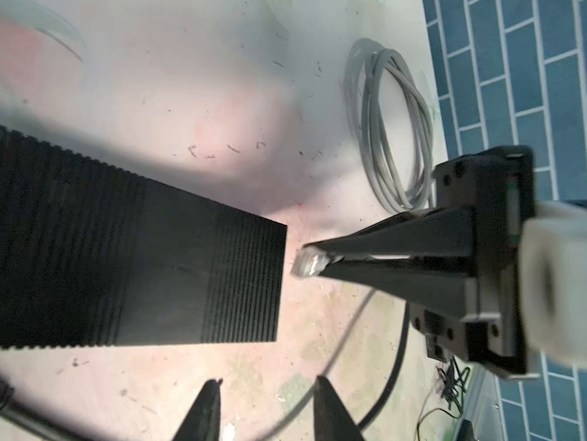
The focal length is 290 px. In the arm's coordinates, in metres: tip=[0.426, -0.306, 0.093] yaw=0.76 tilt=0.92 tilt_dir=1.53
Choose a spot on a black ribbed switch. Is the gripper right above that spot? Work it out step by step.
Black ribbed switch: at (110, 247)
Where the gripper would land: (155, 340)
Error right in the image ≈ -0.032 m
Error up in the image ≈ 0.043 m
Image right, in the arm's axes = (cos(yaw), sin(yaw)) = (cos(0.76), sin(0.76)) = (0.725, 0.689)
Image up, in the arm's axes = (-sin(yaw), cos(yaw)) = (-0.689, 0.725)
Move = error right · image right + error up · image up = -0.032 · (0.725, 0.689) + 0.043 · (-0.689, 0.725) = (-0.053, 0.009) m
Goal = tip + move = (0.426, -0.306) + (-0.053, 0.009) = (0.373, -0.297) m
Length of the move = √((-0.053)² + 0.009²) = 0.054 m
Lined up (within 0.02 m)? 0.054 ≥ 0.02, so no
